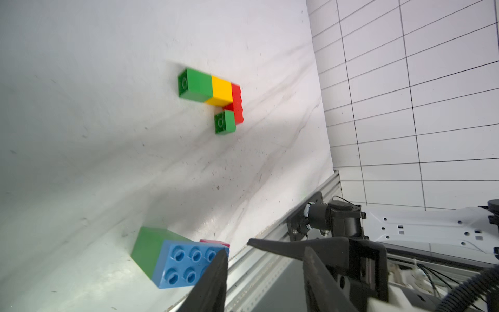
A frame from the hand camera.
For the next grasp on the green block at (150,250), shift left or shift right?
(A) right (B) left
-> B
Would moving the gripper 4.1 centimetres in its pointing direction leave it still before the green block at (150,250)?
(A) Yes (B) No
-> A
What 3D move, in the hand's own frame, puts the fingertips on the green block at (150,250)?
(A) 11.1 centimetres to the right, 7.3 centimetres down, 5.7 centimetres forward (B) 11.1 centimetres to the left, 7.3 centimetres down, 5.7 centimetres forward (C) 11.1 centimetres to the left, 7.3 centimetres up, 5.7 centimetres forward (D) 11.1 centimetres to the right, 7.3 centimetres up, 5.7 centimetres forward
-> B
